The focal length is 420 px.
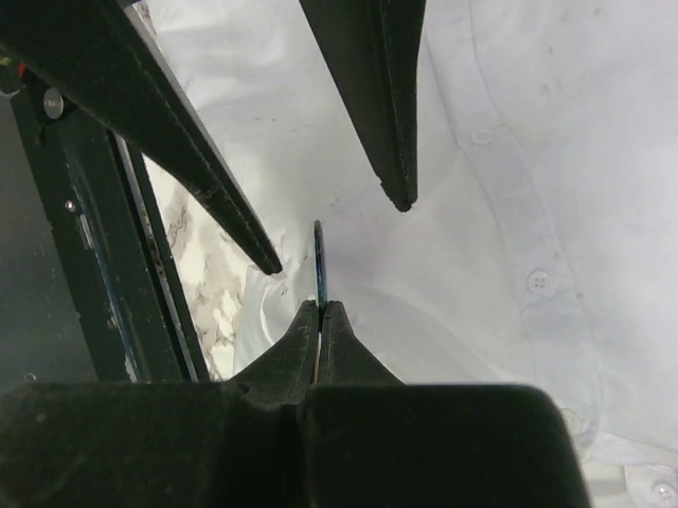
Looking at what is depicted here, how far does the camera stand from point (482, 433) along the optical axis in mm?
32

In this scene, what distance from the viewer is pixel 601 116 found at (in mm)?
220

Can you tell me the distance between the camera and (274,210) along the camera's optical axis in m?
0.32

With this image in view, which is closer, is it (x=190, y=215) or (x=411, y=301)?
(x=411, y=301)

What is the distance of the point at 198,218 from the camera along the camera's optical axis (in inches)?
14.12

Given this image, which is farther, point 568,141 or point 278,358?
point 568,141

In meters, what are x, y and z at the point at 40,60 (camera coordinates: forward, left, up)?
(0.060, 0.044, 0.029)

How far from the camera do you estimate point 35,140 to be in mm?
435

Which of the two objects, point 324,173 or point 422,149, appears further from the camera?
point 324,173

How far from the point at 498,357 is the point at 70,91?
0.23 metres

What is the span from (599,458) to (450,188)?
0.18 metres

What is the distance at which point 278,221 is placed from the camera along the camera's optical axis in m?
0.32

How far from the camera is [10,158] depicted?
0.46 meters

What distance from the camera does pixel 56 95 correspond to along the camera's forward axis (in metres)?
0.40

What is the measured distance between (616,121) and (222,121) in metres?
0.26

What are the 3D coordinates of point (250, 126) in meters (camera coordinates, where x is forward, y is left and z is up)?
(0.307, 0.068, 0.096)

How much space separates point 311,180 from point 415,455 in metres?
0.28
